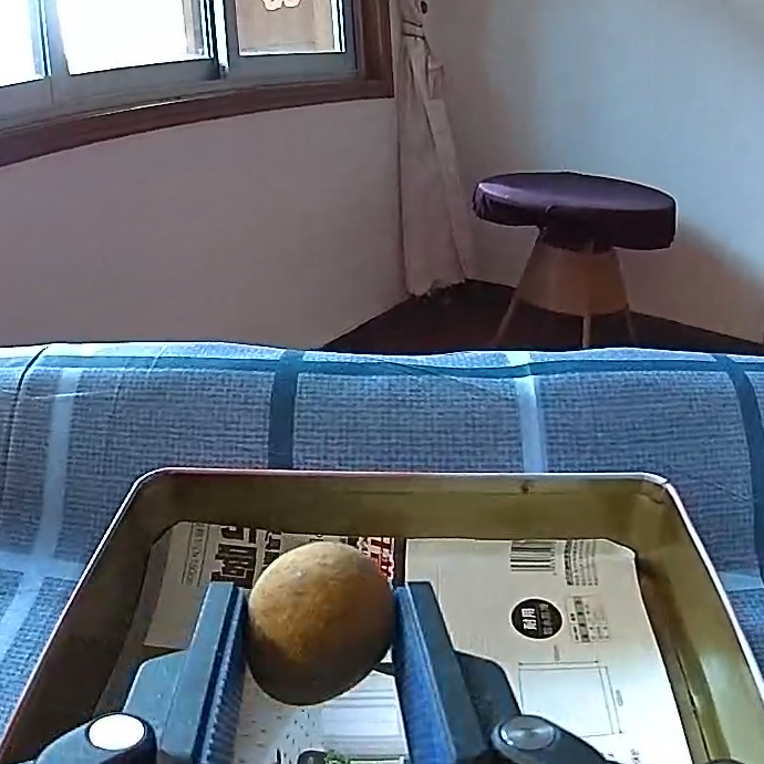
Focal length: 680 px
Which direction, right or left, would a robot push the open pink tin near (708,588) to get it to the brownish-yellow round fruit near (318,640)?
Answer: left
Is the width of the brownish-yellow round fruit near (318,640) under 5 cm?
Answer: yes
i need to know: does the open pink tin near (708,588) go farther from the camera or closer to the camera when it's moved to the brownish-yellow round fruit near (318,640)?
Answer: closer
